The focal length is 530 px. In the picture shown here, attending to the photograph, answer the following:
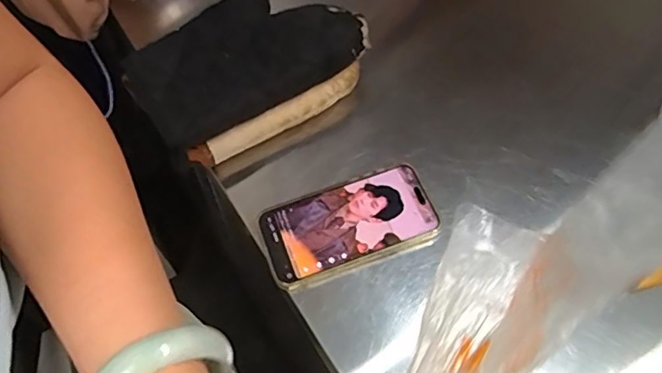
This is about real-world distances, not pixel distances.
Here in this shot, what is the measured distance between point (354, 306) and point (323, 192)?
109 millimetres

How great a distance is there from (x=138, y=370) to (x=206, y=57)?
37.9 centimetres

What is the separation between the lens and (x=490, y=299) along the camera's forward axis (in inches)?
7.52

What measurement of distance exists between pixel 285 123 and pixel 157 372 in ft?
1.198

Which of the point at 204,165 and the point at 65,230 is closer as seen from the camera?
the point at 65,230

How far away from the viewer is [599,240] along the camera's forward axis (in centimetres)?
13.1

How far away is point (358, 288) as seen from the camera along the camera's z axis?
0.476 m

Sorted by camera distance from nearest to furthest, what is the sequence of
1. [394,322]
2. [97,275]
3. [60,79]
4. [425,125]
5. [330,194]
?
[97,275]
[60,79]
[394,322]
[330,194]
[425,125]

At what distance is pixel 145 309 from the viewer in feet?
0.706

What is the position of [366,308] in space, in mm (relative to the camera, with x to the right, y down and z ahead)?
(31, 107, 463)

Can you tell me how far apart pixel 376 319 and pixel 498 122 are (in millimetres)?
258

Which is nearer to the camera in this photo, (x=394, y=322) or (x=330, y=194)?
(x=394, y=322)

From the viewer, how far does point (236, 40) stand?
51.5 centimetres

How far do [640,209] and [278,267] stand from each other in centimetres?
36.5

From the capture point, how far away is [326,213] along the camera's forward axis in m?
0.491

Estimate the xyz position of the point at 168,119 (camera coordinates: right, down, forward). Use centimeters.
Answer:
(-15.1, -6.2, 48.9)

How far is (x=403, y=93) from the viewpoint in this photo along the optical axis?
0.594m

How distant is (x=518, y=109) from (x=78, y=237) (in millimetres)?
485

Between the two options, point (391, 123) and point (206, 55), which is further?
point (391, 123)

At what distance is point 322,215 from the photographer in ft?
1.609

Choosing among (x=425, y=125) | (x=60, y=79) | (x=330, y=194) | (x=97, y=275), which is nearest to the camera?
(x=97, y=275)

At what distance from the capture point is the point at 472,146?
0.554 metres

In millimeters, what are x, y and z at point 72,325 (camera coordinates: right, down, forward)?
(-104, 56, 211)
